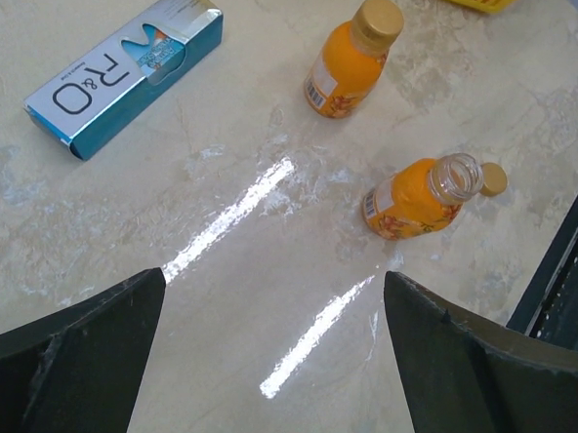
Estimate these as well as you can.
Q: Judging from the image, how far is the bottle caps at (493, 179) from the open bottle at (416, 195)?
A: 183 mm
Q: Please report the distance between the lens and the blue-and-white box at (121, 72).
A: 316 mm
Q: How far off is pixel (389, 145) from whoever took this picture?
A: 421 mm
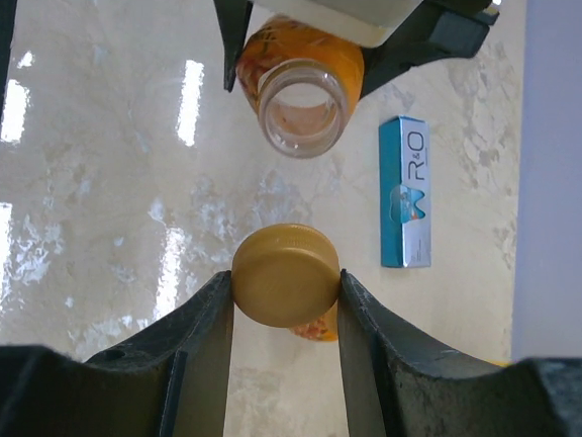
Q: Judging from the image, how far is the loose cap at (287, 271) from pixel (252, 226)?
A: 313 mm
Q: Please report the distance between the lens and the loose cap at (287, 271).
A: 136 mm
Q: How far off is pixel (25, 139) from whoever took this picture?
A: 357 mm
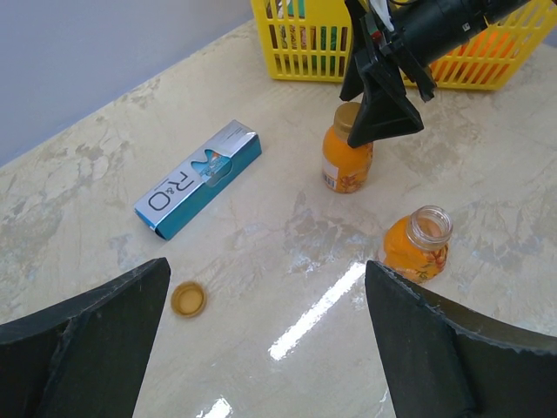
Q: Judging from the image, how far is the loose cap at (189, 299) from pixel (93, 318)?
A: 322 mm
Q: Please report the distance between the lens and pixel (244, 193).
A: 468 mm
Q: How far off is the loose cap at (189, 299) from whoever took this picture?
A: 396 mm
